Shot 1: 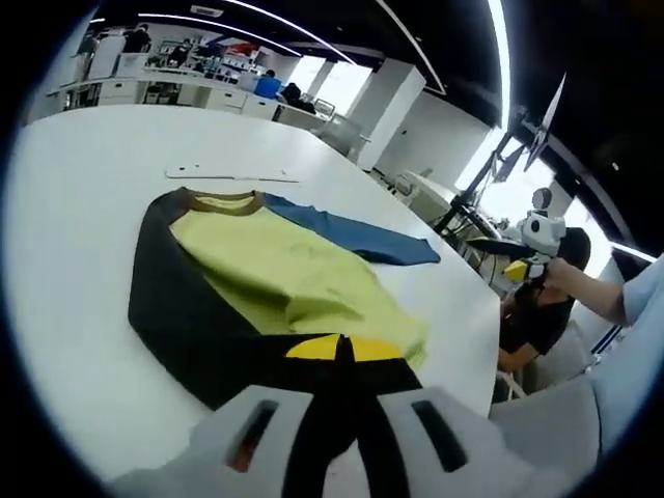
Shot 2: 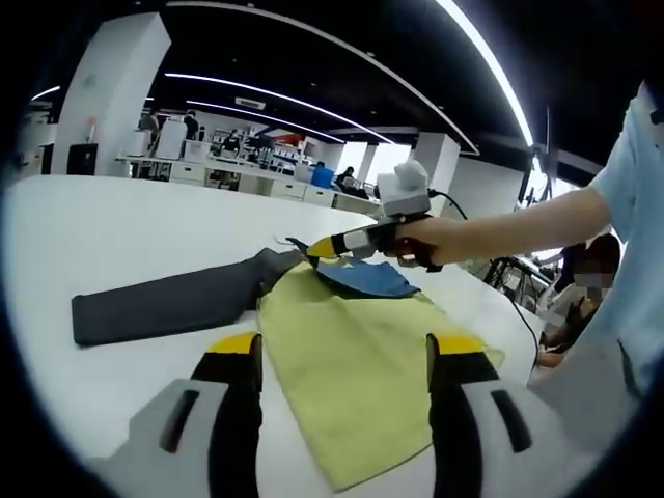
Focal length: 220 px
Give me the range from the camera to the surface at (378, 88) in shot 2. 3.09 m or so.
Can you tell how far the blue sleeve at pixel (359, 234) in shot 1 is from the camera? About 0.41 m from the camera.
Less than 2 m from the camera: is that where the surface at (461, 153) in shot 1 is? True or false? false
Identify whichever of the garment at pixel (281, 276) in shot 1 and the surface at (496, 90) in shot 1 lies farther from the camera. I think the surface at (496, 90) in shot 1.
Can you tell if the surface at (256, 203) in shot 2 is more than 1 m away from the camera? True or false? false
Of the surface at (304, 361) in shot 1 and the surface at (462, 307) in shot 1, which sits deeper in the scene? Probably the surface at (462, 307) in shot 1.
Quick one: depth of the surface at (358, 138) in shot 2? Looks like 5.72 m.
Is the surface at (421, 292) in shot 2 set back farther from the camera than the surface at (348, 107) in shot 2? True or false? false
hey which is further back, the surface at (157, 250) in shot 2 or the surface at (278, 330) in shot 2 The surface at (157, 250) in shot 2, by depth.
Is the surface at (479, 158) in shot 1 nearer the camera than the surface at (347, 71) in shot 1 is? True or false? true
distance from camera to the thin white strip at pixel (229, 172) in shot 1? 0.35 m, roughly.
